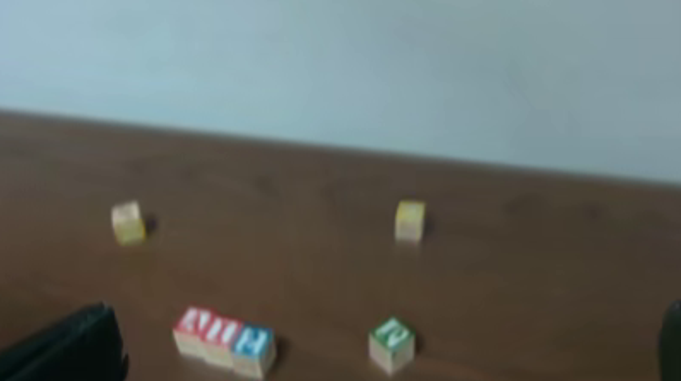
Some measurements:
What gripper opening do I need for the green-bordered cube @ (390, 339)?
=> My estimate is 4.2 centimeters.
